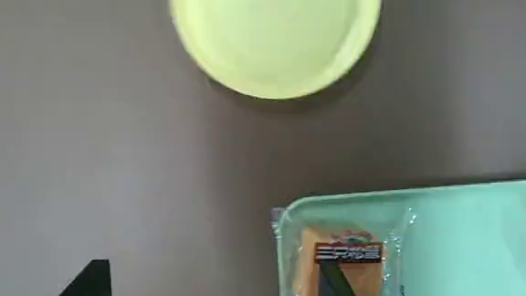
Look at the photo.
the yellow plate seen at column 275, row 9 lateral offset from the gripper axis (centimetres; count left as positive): -4.2
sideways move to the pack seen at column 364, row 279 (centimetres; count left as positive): -12.1
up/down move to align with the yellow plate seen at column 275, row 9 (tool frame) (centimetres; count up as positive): +15.9
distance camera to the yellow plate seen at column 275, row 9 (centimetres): 32.9
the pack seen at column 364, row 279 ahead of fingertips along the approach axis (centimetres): 15.1
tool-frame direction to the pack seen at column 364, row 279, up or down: down
